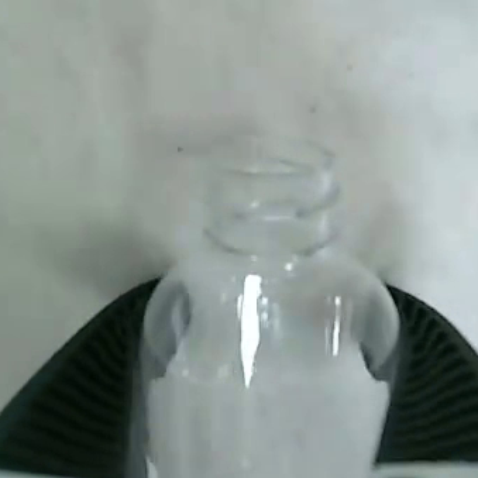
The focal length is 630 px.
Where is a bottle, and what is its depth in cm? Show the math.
Pixel: (271, 333)
Opposite edges: (141, 338), (396, 338)
Apparent size = 396 - 141 = 255 px
Physical size ~ 4.6 cm
Distance = focal length * physical size / apparent size = 630 * 4.6 / 255 = 11.4 cm
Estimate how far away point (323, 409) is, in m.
0.130
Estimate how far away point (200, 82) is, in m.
0.109
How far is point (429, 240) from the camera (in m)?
0.121
